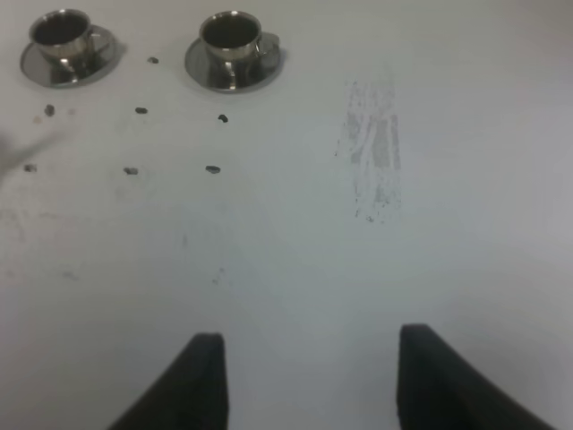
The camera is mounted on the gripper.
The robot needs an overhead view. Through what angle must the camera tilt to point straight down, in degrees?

36

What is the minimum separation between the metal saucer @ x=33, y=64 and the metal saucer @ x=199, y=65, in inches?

2.7

